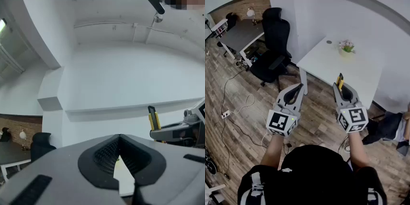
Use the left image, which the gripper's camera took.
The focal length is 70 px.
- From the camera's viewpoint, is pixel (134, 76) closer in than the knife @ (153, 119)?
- No.
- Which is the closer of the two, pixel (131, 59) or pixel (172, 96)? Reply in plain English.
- I'd say pixel (172, 96).
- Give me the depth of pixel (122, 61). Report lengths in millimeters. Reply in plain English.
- 1109 millimeters.
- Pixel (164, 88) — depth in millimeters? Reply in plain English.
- Depth: 825 millimeters.
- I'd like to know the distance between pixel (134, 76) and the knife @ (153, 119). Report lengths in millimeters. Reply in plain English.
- Roughly 976 millimeters.
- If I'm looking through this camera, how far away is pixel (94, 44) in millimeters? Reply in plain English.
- 1413 millimeters, roughly.
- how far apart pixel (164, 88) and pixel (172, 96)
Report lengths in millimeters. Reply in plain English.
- ~177 millimeters
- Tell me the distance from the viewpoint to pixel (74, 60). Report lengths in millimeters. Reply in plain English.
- Around 1300 millimeters.
